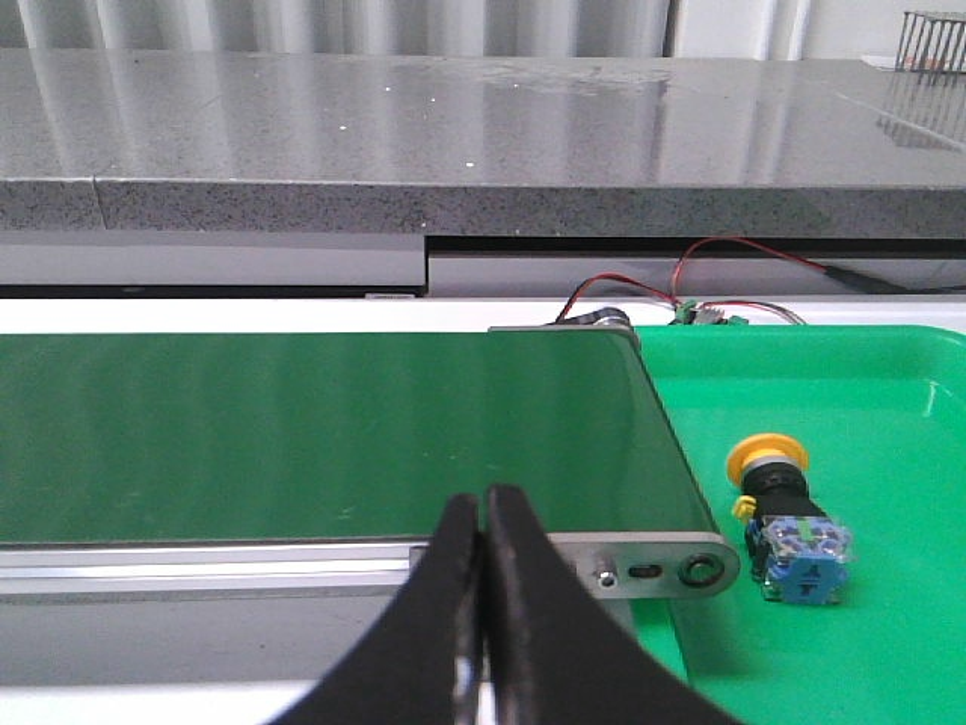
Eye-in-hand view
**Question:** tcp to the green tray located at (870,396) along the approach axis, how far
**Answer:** Close to 32.6 centimetres.

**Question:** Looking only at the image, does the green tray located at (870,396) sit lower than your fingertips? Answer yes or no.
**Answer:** No.

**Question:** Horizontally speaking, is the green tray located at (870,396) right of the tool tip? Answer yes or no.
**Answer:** yes

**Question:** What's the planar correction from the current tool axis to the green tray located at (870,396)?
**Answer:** The gripper should go 23.6 centimetres right and 12.1 centimetres down.

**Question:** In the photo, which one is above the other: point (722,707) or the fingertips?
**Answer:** In the photo, the fingertips are above point (722,707).

